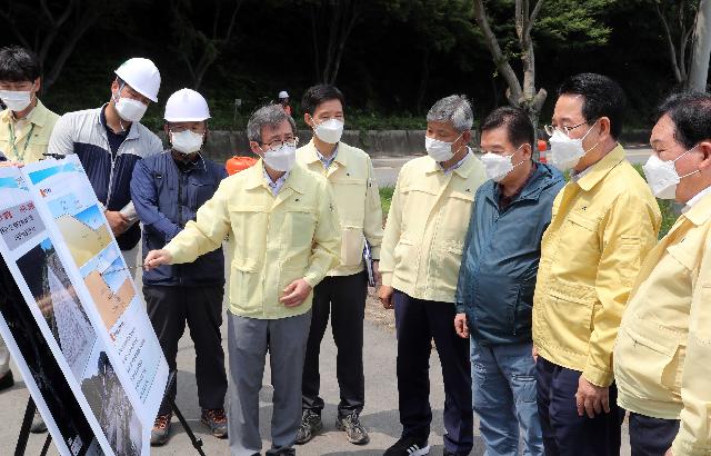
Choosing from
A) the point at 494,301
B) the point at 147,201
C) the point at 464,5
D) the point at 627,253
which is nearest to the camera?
the point at 627,253

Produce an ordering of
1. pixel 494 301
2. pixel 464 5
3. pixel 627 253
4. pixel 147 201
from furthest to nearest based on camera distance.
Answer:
pixel 464 5
pixel 147 201
pixel 494 301
pixel 627 253

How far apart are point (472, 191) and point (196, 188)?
1506 millimetres

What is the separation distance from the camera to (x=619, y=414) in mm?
2654

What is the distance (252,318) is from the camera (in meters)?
3.32

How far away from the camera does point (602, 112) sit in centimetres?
260

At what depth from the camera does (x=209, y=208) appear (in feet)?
11.1

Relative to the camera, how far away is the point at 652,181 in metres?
2.23

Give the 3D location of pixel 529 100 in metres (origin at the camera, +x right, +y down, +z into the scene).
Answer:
(2.15, -1.57, 8.65)

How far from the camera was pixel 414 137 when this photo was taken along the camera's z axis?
2172 centimetres

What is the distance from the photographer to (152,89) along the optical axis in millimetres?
3973

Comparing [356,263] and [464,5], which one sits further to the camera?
[464,5]

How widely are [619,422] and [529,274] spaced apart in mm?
680

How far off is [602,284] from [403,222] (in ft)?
4.41

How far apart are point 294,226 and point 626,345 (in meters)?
1.65

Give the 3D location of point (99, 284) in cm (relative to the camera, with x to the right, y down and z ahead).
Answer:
(-85, 19, 232)

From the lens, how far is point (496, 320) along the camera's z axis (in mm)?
3057

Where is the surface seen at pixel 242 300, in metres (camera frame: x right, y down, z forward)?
(-0.53, 0.34, 3.32)

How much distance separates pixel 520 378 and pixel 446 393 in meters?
0.68

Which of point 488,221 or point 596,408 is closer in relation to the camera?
point 596,408

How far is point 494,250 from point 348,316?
1.24 metres

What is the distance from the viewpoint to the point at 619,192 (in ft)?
8.12
